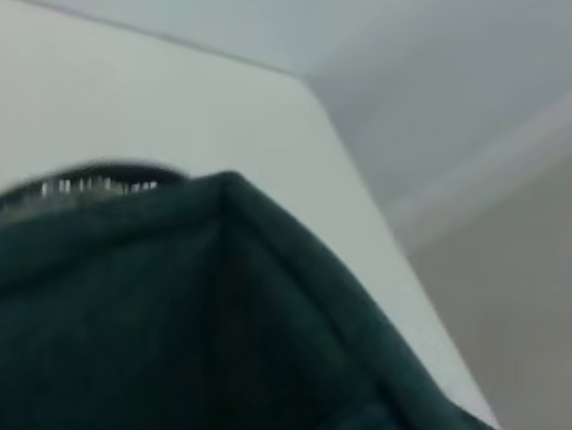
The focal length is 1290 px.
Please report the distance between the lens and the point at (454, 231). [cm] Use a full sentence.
The depth of the point at (454, 231) is 157.6 cm.
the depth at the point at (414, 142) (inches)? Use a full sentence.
The camera sees the point at (414, 142) at a depth of 47.0 in.
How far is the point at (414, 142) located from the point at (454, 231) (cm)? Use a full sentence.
Measured in 3D, the distance from the point at (414, 142) to the point at (454, 231) is 40.2 cm.
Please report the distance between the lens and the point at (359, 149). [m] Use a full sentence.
The point at (359, 149) appears at a camera distance of 1.134 m.
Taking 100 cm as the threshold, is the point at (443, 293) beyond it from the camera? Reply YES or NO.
YES
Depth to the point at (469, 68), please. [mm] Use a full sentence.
The depth of the point at (469, 68) is 1062 mm.
